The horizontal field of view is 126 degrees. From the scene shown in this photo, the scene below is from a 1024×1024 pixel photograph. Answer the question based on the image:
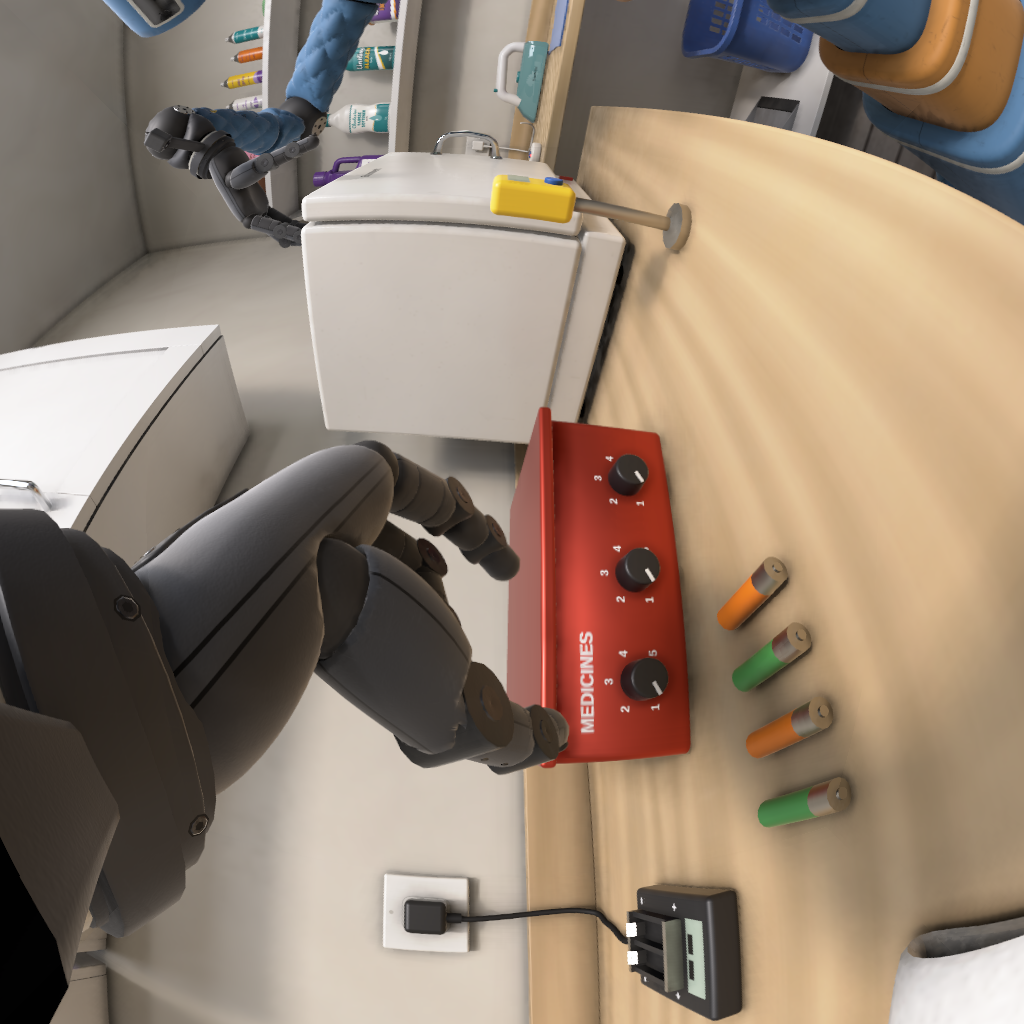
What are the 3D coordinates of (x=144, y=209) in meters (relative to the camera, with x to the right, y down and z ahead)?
(-1.571, -1.293, 1.243)

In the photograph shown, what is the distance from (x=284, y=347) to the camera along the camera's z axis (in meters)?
0.920

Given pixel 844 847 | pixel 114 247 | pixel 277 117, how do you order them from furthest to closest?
pixel 114 247 > pixel 277 117 > pixel 844 847

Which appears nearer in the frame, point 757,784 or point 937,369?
point 937,369

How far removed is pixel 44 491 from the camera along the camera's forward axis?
1.095ft

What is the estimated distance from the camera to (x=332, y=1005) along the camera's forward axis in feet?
0.803

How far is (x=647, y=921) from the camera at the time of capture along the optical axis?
0.697 ft

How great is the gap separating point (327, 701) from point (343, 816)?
0.134 meters

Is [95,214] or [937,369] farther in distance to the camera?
[95,214]

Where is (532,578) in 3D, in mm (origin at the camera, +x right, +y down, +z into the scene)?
(14, 44, 308)

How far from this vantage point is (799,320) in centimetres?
18.1

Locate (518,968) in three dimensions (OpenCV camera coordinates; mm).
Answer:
(6, 453, 303)

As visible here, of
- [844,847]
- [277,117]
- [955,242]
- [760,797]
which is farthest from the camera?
[277,117]

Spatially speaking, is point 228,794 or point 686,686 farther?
point 228,794

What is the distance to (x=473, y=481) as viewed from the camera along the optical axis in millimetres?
719

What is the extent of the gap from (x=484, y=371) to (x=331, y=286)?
7.76 inches

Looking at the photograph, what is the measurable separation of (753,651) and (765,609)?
0.024 m

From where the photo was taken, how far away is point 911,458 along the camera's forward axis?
0.120 metres

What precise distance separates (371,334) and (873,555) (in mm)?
490

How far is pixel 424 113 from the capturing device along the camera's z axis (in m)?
1.175

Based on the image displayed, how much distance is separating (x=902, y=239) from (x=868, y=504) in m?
0.105

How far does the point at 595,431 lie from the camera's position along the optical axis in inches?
13.50

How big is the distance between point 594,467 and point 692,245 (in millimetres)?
186
